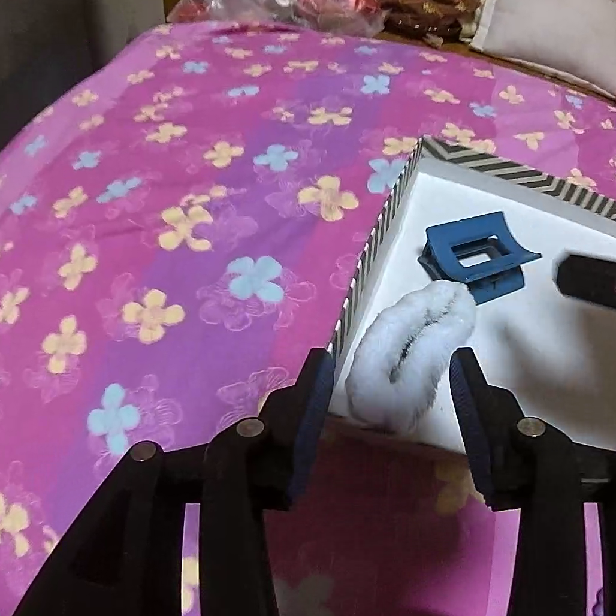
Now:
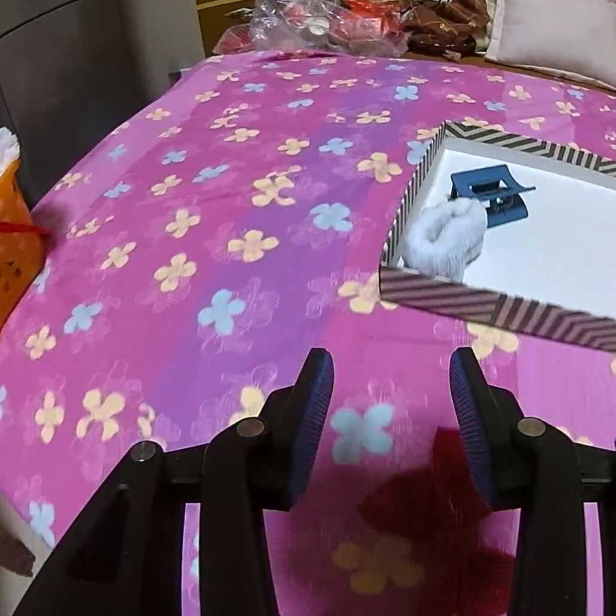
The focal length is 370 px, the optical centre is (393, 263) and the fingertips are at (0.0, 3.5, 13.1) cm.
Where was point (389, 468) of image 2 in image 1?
out of view
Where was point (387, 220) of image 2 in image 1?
[332, 287]
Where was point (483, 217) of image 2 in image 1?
[471, 316]
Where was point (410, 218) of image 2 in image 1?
[366, 294]
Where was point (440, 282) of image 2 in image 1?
[401, 440]
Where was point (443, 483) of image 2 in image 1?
out of view
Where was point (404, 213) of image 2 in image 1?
[360, 284]
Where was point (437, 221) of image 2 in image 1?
[403, 335]
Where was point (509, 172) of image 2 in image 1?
[505, 224]
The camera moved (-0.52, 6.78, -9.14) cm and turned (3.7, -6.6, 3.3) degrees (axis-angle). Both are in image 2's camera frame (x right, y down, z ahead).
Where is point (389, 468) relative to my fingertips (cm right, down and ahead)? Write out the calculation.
Match in image 1: out of view, so can't triangulate
Depth by eye ≈ 17.9 cm
Right of the camera ≈ -0.2 cm
Down from the camera ≈ 11.2 cm
From the fingertips = (right, down, depth) - fingertips = (-0.2, 11.2, 17.9) - (0.0, 3.5, 13.1) = (-0.2, 7.7, 4.8) cm
Between the fingers? no
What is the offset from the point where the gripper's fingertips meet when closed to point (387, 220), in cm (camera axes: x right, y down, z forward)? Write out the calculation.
Match in image 1: (332, 287)
Lens distortion: small
Corrected for the turn = (332, 287) rotated by (-3.7, 6.6, -3.3) degrees = (377, 313)
Shift in y = 313 - 220 = 93 px
Pixels from centre = 313 - 263 = 50 px
Depth = (focal length · move down - pixels from centre · move ahead) / shift = (370 · 6.78 - 50 · (-9.14)) / 93 = (2508.6 - (-457)) / 93 = 2965.6 / 93 = 31.9 cm
Right of the camera = (x - centre x) · depth / focal length = (387 - 393) · 31.9 / 370 = -0.5 cm
Down from the camera = (y - centre y) · depth / focal length = (220 - 263) · 31.9 / 370 = -3.7 cm
From the fingertips = (right, down, depth) - fingertips = (-0.5, -3.7, 31.9) - (0.0, 3.5, 13.1) = (-0.5, -7.2, 18.8) cm
Between the fingers? no
